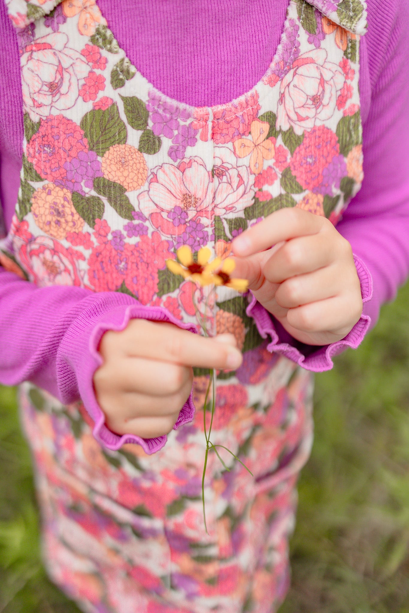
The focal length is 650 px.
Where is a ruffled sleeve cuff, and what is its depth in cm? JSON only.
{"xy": [96, 360], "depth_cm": 30.7}
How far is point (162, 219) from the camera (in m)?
0.377
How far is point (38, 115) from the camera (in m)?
0.353
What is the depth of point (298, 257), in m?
0.321
